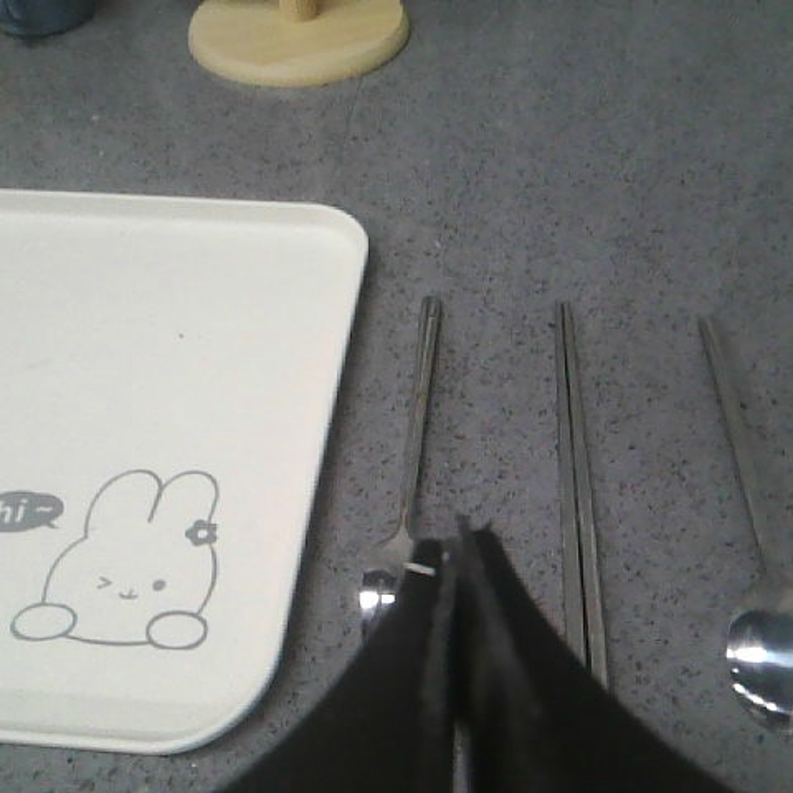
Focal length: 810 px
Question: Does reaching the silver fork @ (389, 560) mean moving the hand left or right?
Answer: left

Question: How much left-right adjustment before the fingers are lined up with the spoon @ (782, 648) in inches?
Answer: right: 4.3

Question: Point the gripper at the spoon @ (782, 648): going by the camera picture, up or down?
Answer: down

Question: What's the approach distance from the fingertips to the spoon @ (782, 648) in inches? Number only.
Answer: 5.1

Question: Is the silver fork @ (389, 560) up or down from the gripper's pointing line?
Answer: down

